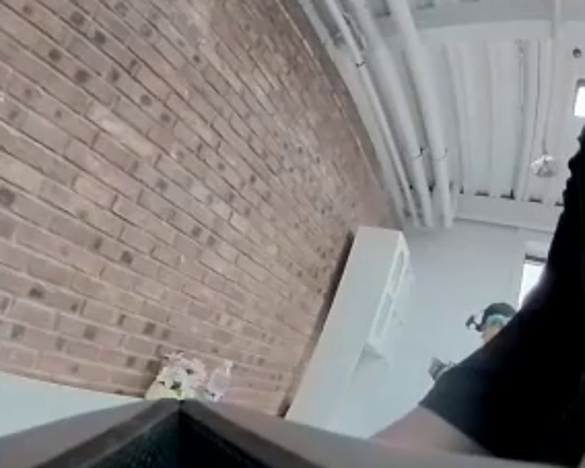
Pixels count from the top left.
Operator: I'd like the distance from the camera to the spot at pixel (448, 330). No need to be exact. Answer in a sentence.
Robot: It's about 287 cm away.
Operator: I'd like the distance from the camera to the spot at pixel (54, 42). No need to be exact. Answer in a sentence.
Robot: It's about 52 cm away.
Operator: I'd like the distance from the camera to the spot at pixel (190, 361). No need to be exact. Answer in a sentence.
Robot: It's about 93 cm away.
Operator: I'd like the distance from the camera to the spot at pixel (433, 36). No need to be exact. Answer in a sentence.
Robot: It's about 159 cm away.
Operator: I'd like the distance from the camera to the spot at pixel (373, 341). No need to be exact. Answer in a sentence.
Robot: It's about 185 cm away.
